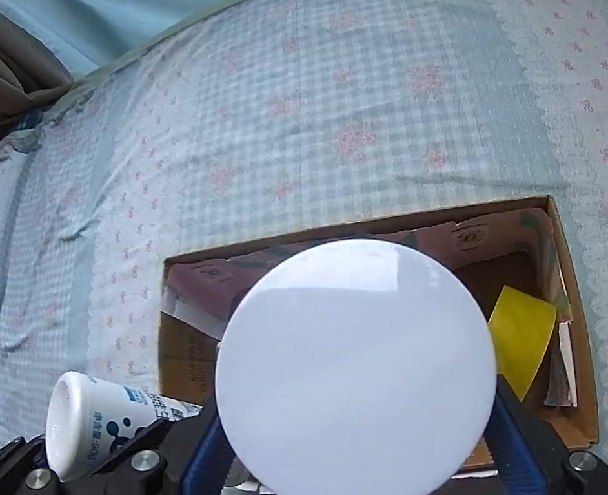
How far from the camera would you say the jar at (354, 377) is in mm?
83mm.

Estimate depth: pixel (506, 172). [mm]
327mm.

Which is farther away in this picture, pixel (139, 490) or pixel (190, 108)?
Pixel (190, 108).

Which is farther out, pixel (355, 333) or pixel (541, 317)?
Pixel (541, 317).

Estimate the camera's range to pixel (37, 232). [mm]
658mm.

